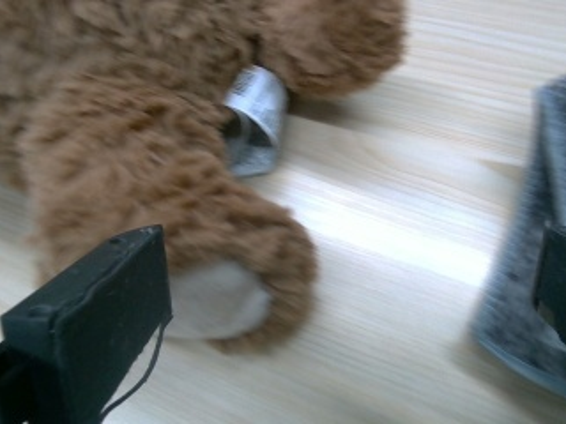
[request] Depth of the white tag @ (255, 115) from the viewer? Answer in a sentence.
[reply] From where the picture was taken, the white tag @ (255, 115) is about 17.9 cm away.
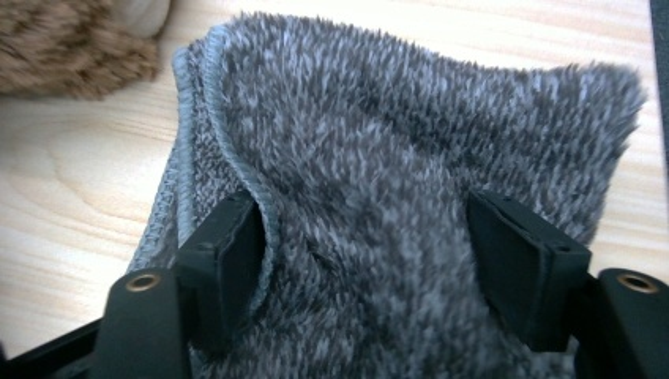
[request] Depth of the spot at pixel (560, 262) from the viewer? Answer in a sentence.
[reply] From where the picture was taken, the spot at pixel (560, 262) is about 6.5 cm away.
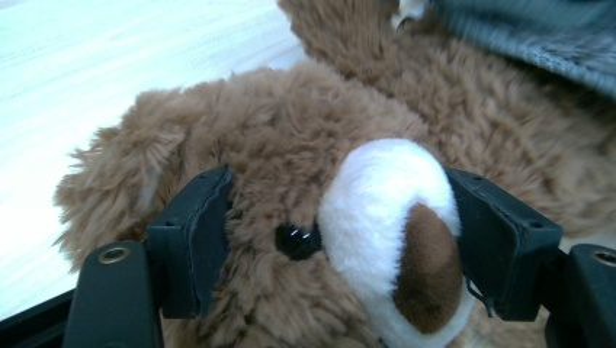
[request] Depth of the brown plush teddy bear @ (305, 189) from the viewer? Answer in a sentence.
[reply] From where the picture was taken, the brown plush teddy bear @ (305, 189) is about 11.3 cm away.
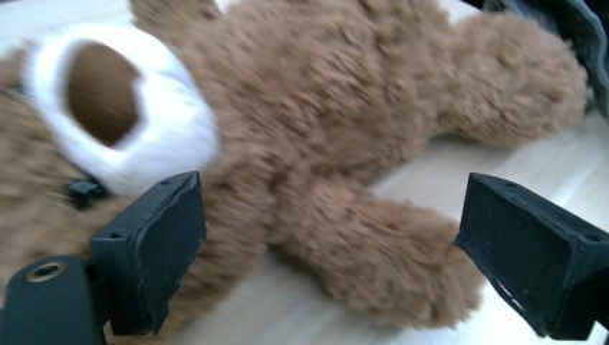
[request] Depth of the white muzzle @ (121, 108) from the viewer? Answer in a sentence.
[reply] From where the picture was taken, the white muzzle @ (121, 108) is about 11.5 cm away.
